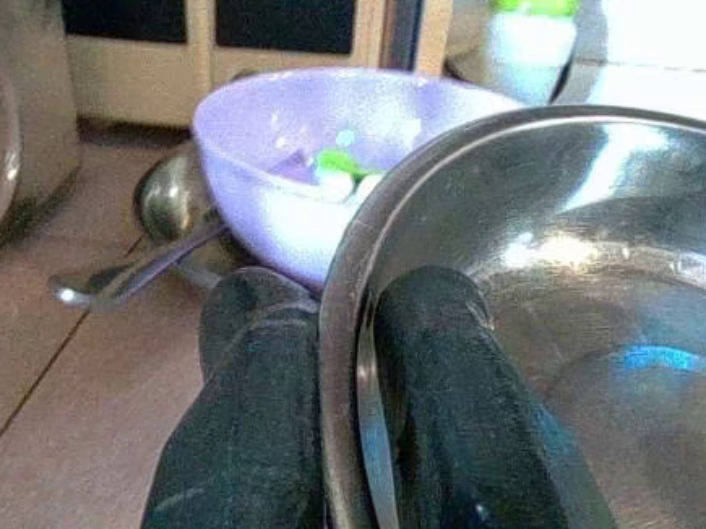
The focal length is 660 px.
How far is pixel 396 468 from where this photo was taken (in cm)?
7.5

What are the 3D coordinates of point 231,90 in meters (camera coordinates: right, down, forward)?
(-0.053, -0.075, 0.280)

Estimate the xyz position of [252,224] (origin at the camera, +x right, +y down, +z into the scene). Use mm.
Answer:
(-35, -14, 227)

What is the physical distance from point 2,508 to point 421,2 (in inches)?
11.06

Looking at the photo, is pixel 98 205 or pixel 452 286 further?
pixel 98 205

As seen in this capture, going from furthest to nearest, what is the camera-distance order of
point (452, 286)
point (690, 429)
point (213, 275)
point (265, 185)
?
point (213, 275) > point (265, 185) > point (690, 429) > point (452, 286)

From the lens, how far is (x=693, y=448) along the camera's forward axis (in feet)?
0.46

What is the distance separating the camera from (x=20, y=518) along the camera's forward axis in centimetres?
17.0

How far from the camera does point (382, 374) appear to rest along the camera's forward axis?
0.292ft

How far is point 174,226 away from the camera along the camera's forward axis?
0.837 feet

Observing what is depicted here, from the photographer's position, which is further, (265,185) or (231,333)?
(265,185)

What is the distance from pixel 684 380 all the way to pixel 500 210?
0.185ft

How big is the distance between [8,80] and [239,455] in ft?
0.80

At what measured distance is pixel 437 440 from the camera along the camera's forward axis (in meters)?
0.06

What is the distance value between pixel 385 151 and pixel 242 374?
0.796 feet

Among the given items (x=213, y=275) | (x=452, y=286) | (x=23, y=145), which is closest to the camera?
(x=452, y=286)

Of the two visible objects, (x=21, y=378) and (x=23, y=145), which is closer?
(x=21, y=378)

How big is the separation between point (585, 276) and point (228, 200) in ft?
0.41

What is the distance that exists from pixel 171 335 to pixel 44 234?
0.319 feet

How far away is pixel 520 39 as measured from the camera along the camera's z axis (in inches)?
15.18

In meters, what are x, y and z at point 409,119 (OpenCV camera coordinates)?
(0.026, -0.068, 0.312)

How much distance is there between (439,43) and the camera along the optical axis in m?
0.34

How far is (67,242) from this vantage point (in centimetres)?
28.5
